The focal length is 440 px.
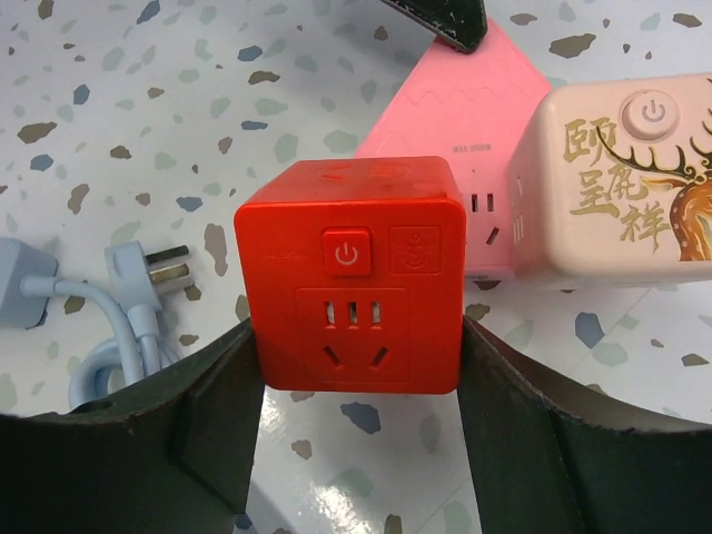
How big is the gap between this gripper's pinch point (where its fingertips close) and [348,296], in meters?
0.031

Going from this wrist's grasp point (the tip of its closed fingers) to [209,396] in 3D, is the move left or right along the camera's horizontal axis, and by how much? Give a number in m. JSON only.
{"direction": "left", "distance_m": 0.031}

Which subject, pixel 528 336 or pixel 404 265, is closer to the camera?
pixel 404 265

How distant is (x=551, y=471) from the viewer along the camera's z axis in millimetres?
69

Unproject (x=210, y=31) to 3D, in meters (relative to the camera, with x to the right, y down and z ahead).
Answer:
(-0.099, -0.156, 0.279)

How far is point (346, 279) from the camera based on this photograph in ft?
0.390

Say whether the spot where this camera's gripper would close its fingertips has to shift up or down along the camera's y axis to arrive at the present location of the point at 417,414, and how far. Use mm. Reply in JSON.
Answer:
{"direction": "down", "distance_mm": 44}

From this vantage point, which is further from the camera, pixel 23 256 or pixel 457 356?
pixel 23 256

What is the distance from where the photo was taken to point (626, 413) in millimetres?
69

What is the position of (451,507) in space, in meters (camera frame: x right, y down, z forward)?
(0.036, 0.096, 0.179)

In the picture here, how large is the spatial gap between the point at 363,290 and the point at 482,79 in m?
0.118

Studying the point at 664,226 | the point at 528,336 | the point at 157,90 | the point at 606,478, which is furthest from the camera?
the point at 157,90

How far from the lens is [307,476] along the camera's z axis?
0.625 feet

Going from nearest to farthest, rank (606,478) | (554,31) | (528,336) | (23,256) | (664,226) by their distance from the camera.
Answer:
1. (606,478)
2. (664,226)
3. (528,336)
4. (23,256)
5. (554,31)

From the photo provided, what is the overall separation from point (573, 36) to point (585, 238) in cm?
18.0

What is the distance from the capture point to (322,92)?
0.825 feet

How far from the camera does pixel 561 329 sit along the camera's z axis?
194 millimetres

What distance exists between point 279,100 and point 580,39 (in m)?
0.171

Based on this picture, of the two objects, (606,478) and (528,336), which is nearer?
(606,478)

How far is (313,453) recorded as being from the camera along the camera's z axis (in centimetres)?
19.3

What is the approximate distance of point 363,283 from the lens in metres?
0.119

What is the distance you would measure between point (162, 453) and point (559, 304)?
175 millimetres

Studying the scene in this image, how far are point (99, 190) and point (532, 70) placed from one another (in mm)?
240

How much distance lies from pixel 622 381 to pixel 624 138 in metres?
0.112

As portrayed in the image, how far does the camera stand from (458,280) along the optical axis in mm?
116

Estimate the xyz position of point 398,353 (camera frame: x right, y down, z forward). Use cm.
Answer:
(1.0, 2.3, 12.6)

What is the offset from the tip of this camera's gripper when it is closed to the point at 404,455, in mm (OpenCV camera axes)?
(18, 60, 38)
